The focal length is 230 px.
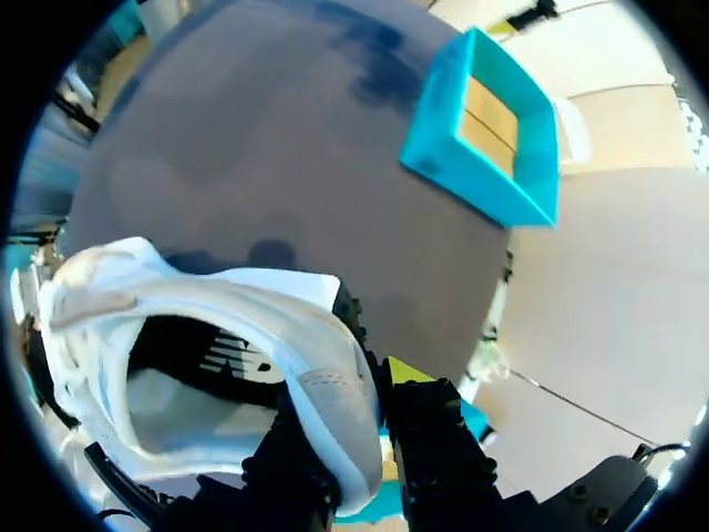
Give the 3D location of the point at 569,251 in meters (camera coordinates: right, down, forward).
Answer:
(1.258, -0.136, 1.070)

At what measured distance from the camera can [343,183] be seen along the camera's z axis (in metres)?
0.34

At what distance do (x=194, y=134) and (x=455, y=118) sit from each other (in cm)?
38.3

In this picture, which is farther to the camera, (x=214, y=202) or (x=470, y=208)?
(x=470, y=208)

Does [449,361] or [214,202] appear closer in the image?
[214,202]

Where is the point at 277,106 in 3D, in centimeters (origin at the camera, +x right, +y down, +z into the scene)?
(-14.7, -26.2, 27.9)

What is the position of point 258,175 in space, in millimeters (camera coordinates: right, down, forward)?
(-163, -141, 291)

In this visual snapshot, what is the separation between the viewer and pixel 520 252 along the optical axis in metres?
1.48

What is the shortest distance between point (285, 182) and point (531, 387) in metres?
1.68

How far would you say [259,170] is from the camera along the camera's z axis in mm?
290

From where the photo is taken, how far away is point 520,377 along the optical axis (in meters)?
1.24

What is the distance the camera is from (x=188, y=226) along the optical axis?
0.26m

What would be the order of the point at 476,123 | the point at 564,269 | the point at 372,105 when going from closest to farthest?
the point at 372,105 → the point at 476,123 → the point at 564,269

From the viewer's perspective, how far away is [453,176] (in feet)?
1.12

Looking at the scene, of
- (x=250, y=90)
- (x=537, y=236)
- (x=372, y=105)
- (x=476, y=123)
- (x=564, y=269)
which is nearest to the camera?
(x=250, y=90)

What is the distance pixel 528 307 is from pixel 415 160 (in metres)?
1.47

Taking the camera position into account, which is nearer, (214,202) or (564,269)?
(214,202)

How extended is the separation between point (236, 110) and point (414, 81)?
342 millimetres

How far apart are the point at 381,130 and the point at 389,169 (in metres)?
0.07

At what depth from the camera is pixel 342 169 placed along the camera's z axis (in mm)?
334

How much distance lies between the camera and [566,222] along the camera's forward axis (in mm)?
1109

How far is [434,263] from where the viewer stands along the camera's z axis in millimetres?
417

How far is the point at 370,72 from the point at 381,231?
313 millimetres
